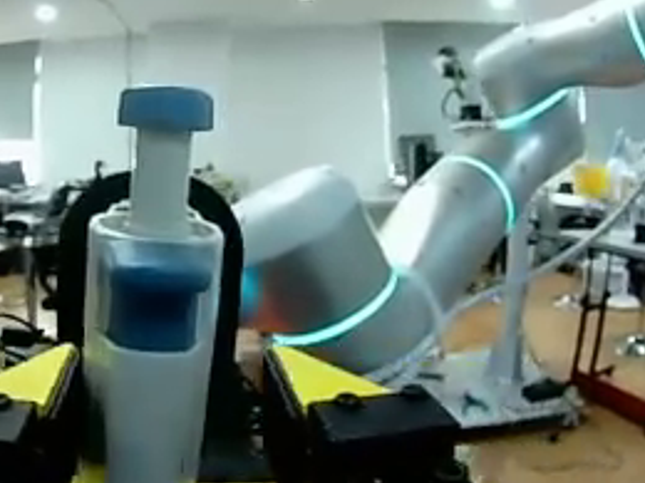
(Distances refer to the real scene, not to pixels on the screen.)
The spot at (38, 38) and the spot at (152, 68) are 1.36 m apart.
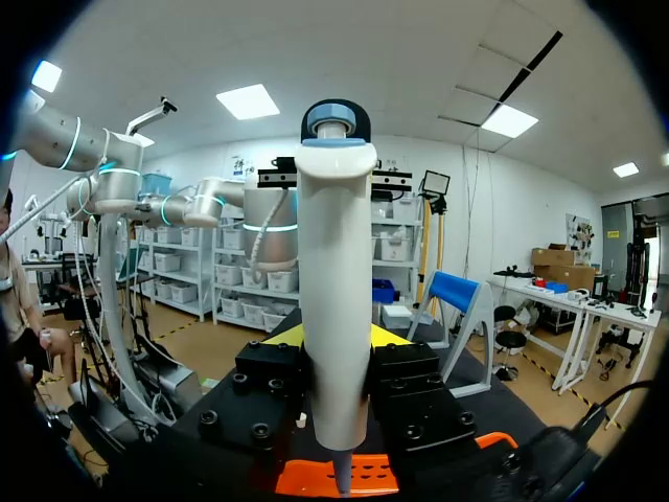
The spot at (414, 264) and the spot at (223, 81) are 2.71 m apart.
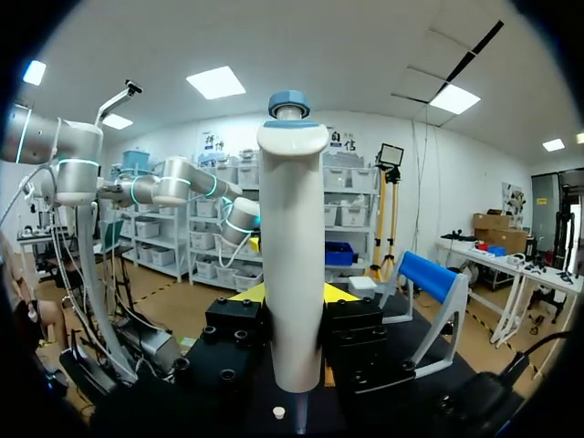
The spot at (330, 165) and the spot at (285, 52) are 1.60 m apart.
